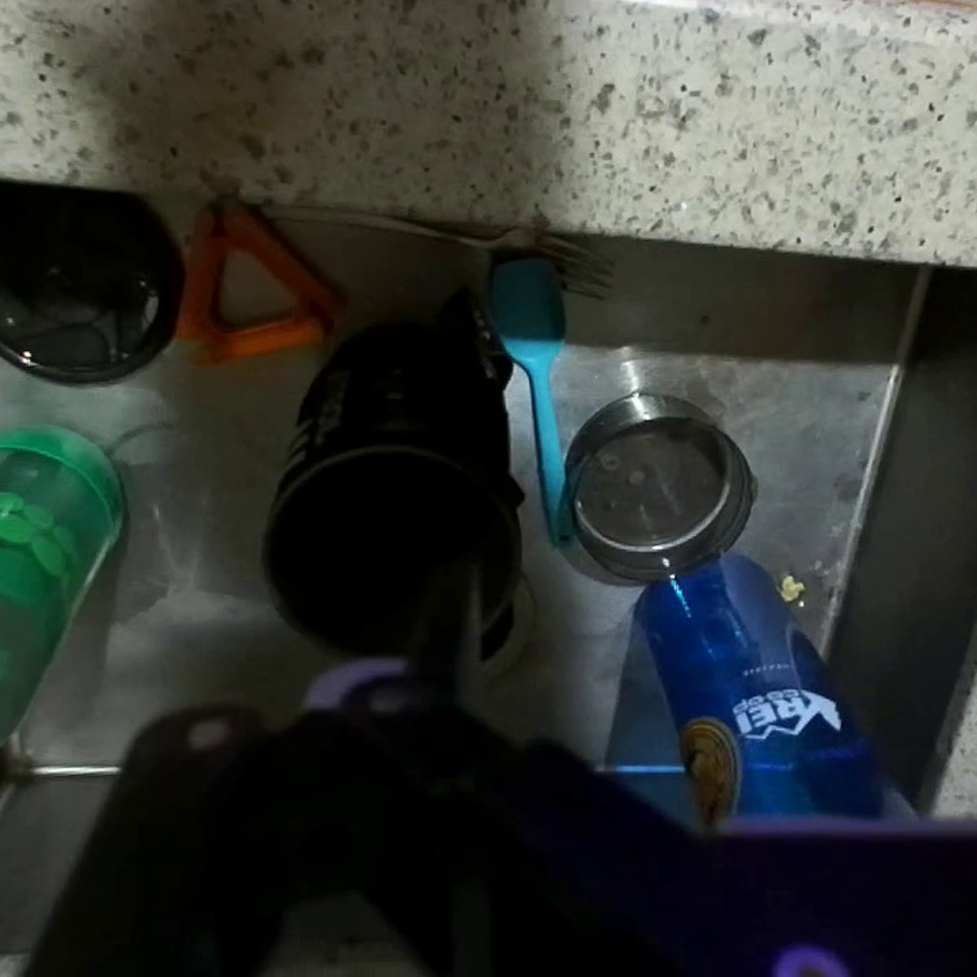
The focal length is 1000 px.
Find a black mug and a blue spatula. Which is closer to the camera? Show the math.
Black mug: at (390, 554), depth: about 45.4 cm
Blue spatula: at (528, 314), depth: about 53.0 cm
Comparison: 45.4 < 53.0
Closer: black mug
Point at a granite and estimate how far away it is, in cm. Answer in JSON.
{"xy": [890, 130], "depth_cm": 37.7}
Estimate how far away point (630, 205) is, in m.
0.376
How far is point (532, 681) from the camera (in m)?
0.664
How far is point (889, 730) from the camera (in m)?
0.589
